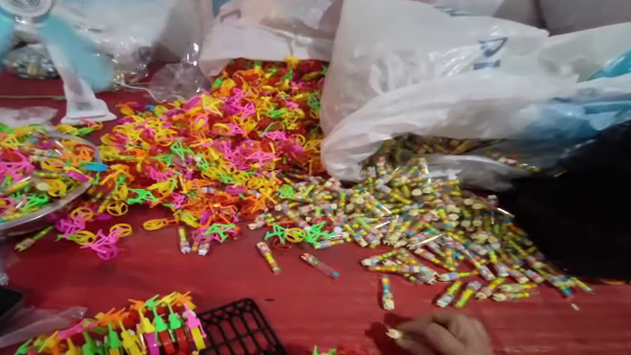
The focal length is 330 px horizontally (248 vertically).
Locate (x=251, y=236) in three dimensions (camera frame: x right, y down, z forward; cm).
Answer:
(-9.7, 11.8, 48.0)

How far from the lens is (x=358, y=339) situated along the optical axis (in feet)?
1.208

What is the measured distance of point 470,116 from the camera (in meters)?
0.473

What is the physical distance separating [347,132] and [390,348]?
0.374 metres

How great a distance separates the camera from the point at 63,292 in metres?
0.347

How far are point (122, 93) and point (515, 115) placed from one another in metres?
0.805

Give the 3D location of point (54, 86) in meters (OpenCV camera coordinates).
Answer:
(-0.636, -0.294, 0.769)

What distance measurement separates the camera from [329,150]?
0.543m

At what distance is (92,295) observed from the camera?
350 mm

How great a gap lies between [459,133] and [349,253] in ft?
0.855

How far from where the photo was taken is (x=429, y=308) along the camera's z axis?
42.4 centimetres

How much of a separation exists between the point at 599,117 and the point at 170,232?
2.060 ft

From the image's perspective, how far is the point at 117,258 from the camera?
0.403 meters

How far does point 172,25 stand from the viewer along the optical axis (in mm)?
976

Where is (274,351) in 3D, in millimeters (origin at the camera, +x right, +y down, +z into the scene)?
(-45, 260, 334)

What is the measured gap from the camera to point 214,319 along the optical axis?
0.353 m

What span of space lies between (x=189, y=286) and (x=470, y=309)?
1.216 ft

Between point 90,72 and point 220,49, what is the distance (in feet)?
0.987
